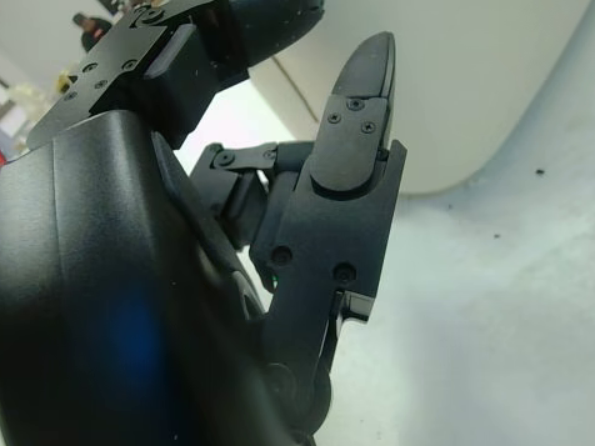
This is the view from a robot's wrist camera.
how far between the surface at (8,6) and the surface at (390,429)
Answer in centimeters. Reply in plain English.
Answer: They're about 429.4 cm apart.
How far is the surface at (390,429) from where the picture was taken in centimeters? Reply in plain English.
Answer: Maybe 15.2 cm.
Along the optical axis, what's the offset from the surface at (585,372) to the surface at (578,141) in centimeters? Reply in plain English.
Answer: Approximately 4.4 cm.
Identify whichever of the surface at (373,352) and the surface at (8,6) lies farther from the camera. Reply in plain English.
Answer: My answer is the surface at (8,6).
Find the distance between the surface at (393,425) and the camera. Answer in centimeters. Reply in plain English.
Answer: Estimated at 15.2 cm.
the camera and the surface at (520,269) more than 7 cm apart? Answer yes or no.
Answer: yes
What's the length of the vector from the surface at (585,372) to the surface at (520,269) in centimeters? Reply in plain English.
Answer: Estimated: 4.2 cm.
